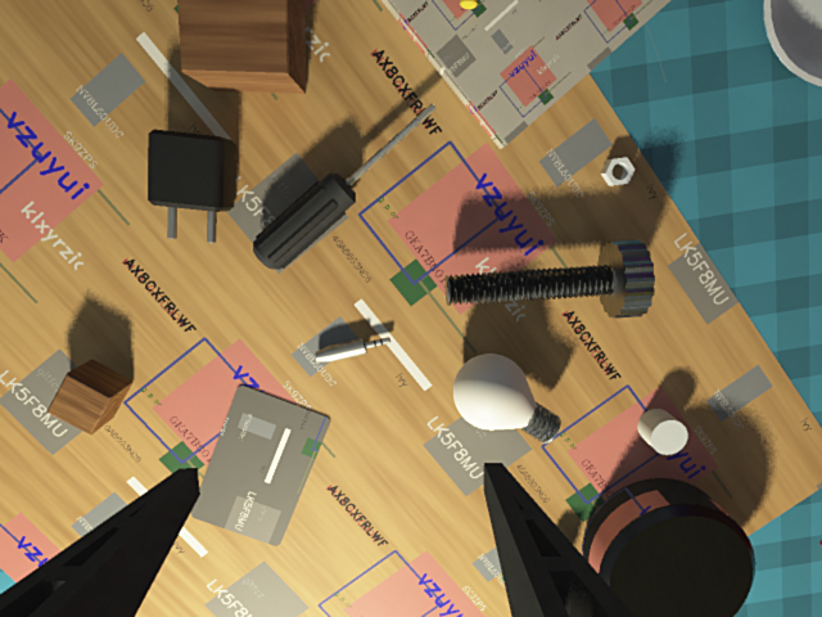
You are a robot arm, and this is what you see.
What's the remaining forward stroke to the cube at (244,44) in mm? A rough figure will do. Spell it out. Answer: One hundred twenty-seven millimetres.
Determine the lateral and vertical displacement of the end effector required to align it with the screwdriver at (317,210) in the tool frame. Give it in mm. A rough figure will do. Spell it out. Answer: Left twenty-six millimetres, up fifty-four millimetres.
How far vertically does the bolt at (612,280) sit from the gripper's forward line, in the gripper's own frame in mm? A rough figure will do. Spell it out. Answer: Up twenty-one millimetres.
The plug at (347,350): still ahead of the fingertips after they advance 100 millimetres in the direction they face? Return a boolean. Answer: True
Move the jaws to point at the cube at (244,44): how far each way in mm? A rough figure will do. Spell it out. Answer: Left fifty millimetres, up one hundred twenty-one millimetres.
